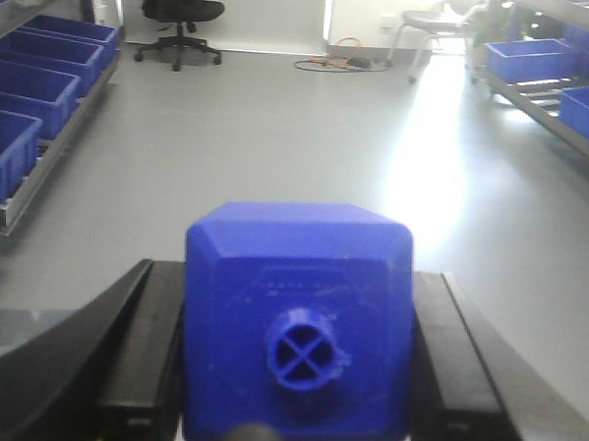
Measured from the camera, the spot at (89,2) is 279cm away.
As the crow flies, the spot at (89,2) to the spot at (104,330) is 322cm.
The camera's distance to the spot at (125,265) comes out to 160cm.
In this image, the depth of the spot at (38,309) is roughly 140cm.
